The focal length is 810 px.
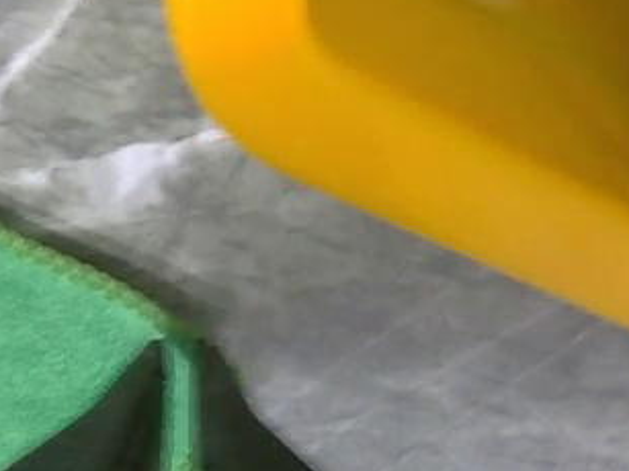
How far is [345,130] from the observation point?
0.243ft

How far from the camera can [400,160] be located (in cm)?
7.7

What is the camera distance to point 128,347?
161 mm

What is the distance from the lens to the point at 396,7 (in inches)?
3.91

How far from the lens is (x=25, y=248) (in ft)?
0.476

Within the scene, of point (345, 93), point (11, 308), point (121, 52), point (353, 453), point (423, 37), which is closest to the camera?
point (345, 93)

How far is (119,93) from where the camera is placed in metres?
0.134

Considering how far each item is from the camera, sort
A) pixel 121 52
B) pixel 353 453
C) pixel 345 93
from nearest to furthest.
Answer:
pixel 345 93
pixel 121 52
pixel 353 453

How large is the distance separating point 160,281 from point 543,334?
0.080 m

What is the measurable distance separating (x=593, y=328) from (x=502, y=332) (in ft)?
0.061

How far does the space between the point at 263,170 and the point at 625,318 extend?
0.072 metres

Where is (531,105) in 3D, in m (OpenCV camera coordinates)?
(0.024, -0.015, 0.095)

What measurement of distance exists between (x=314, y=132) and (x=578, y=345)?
0.392 ft

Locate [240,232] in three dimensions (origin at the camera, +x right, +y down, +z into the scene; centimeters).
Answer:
(-1.4, -0.1, 15.1)

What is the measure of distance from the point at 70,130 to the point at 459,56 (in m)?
0.071

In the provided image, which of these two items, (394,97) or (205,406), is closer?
(394,97)

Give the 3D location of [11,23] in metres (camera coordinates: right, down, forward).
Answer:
(-0.049, -0.034, 0.125)

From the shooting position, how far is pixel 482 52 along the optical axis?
4.18 inches

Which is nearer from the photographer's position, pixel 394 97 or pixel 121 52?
pixel 394 97

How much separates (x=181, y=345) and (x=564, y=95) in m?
0.088

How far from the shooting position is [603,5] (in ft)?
0.440

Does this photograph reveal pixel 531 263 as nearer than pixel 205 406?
Yes

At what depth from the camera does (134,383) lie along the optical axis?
11.6 cm
